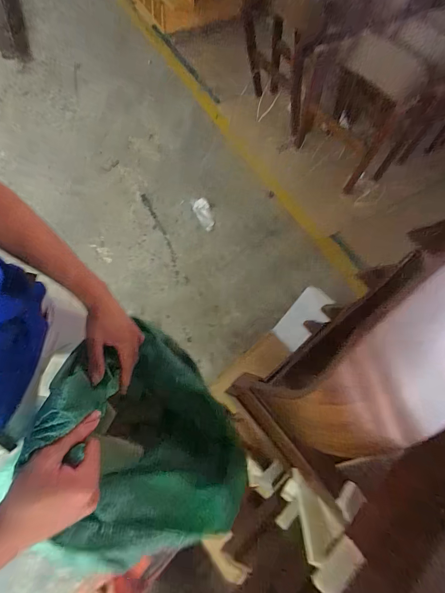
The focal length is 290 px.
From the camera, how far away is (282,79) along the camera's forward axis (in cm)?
192.3

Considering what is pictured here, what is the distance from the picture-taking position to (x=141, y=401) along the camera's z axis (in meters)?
0.666

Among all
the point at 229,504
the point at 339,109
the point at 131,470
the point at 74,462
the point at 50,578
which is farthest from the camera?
the point at 339,109

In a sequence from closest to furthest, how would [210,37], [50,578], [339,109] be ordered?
[50,578] < [339,109] < [210,37]

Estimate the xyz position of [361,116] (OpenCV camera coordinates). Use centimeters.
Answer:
(80.6, -107.9, 171.6)

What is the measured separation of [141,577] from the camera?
3.537 ft

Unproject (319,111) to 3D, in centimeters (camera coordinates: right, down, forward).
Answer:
(60.2, -119.1, 180.9)

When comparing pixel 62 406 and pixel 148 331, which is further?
pixel 148 331

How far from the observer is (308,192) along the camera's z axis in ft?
6.740

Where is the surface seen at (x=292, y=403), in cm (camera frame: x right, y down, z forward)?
(7.5, 11.7, 36.4)

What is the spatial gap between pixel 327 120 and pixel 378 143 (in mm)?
337

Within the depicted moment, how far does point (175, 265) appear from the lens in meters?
1.626

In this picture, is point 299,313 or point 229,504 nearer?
point 229,504

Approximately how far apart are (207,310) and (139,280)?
40.6 cm

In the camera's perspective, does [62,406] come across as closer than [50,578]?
Yes

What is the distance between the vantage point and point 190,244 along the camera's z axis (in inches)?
66.28

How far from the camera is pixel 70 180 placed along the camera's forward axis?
1.728 metres

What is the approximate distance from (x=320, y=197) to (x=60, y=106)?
80.40 inches

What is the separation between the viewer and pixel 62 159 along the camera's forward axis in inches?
70.40

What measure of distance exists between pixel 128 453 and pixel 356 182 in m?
1.996

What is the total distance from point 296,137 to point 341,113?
12.71 inches

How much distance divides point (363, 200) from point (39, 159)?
85.92 inches

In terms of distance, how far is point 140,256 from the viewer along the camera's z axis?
1.622m
